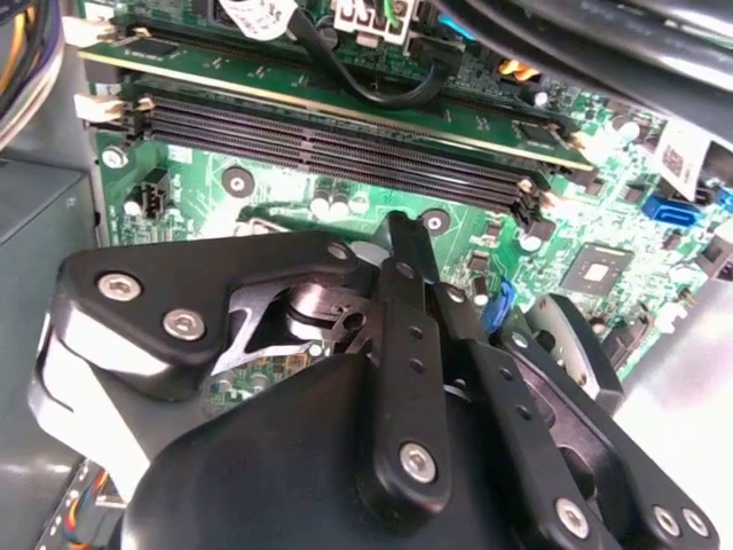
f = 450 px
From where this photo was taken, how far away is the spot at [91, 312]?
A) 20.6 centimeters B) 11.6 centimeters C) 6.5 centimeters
C
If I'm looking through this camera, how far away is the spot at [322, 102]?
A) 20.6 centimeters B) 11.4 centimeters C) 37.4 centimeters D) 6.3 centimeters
B
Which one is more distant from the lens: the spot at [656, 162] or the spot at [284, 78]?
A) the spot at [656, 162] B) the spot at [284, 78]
B
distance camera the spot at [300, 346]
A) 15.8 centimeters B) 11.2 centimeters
B
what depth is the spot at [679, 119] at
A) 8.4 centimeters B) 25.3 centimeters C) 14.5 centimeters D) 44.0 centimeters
A
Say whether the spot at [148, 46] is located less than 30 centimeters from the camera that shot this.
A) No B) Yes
B
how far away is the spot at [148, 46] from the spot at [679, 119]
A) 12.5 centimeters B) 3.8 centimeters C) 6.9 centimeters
A
